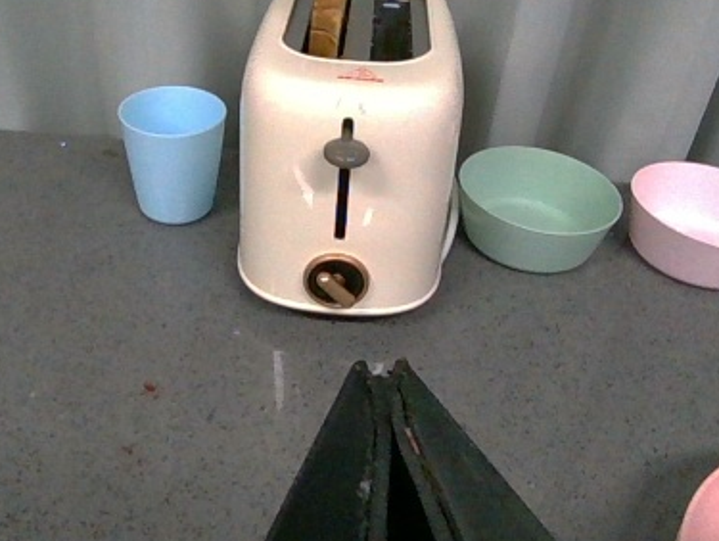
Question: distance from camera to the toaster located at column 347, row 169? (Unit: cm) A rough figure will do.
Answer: The toaster located at column 347, row 169 has a depth from the camera of 42 cm.

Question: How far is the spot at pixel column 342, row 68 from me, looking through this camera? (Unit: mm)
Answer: In this image, the depth of the spot at pixel column 342, row 68 is roughly 422 mm.

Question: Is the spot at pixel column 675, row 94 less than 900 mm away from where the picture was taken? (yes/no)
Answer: Yes

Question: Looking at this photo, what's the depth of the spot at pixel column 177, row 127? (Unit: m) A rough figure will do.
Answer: The distance between the lens and the spot at pixel column 177, row 127 is 0.60 m.

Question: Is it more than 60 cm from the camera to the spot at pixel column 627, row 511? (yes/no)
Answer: No

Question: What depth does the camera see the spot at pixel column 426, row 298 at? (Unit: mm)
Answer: From the lens, the spot at pixel column 426, row 298 is about 503 mm away.

